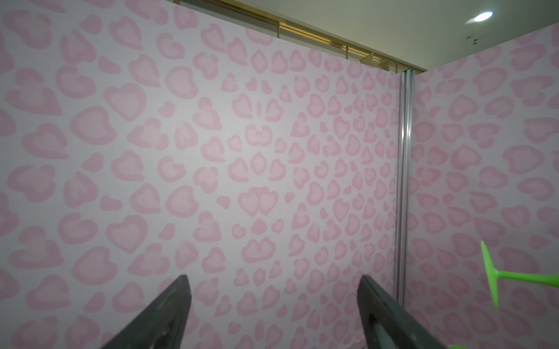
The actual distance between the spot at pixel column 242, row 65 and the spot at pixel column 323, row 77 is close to 27 cm.
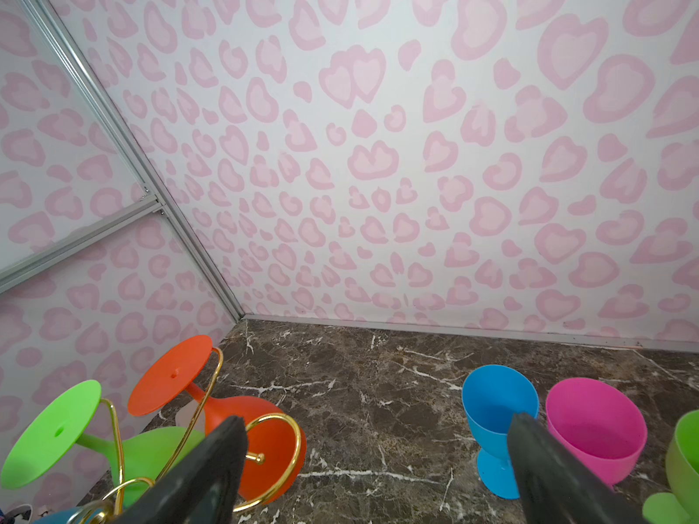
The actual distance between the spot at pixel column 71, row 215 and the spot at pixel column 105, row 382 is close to 36 cm.
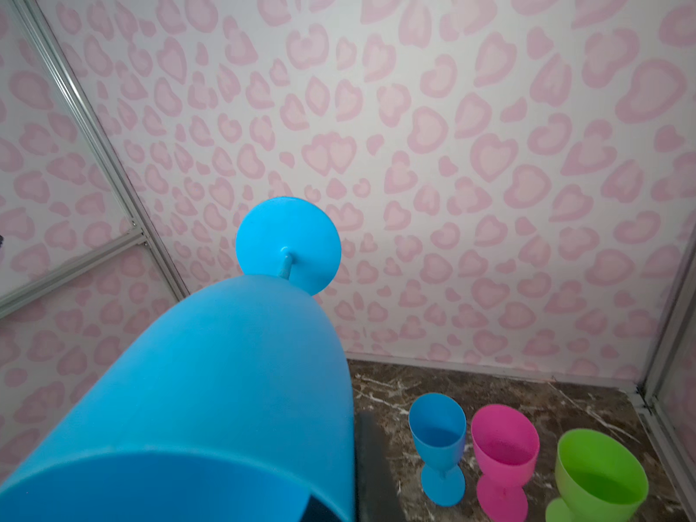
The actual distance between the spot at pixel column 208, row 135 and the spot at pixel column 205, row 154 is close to 4 cm.
